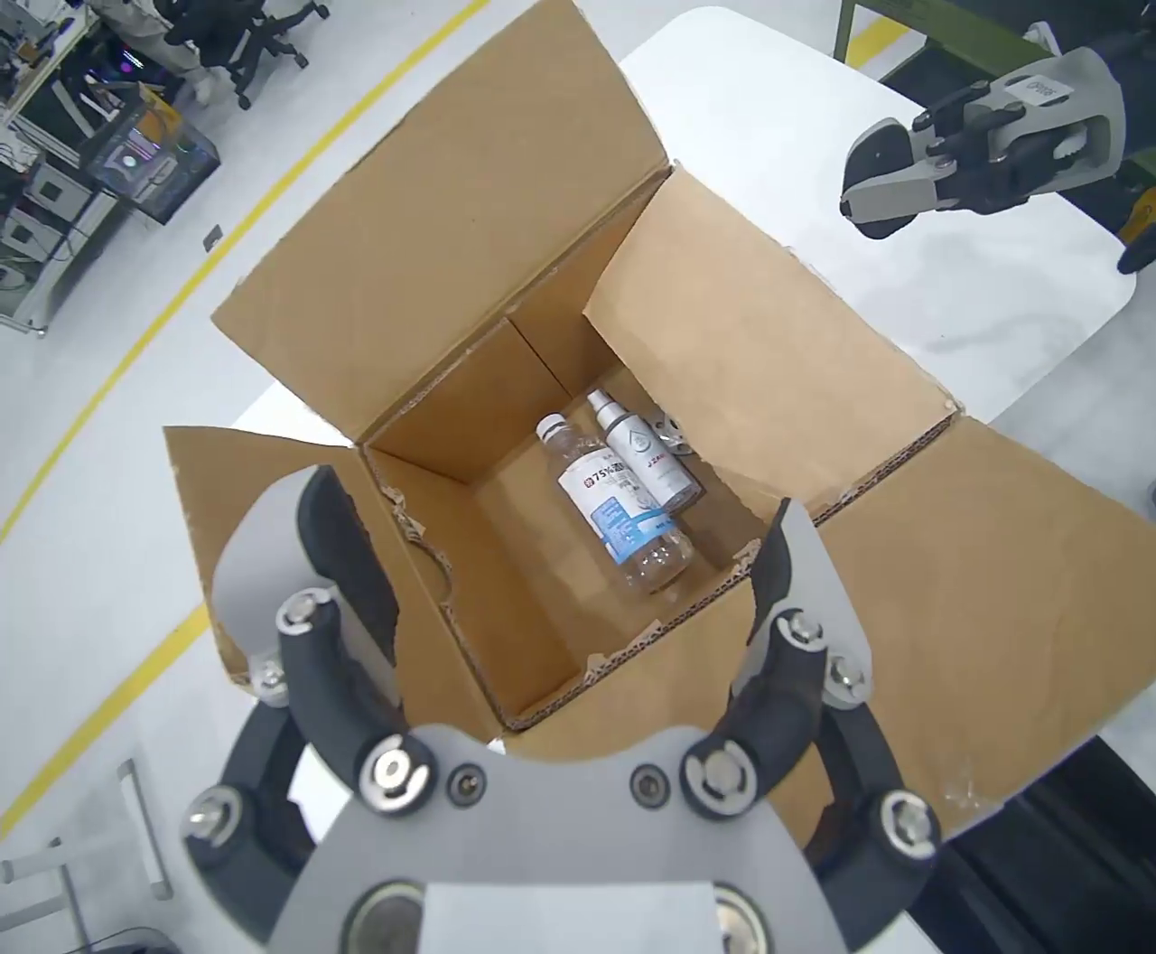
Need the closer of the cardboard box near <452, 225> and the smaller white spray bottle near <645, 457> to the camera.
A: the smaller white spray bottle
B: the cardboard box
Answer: B
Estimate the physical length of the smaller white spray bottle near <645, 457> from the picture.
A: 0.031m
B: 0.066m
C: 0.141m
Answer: C
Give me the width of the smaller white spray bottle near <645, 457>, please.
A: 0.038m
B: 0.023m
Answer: A
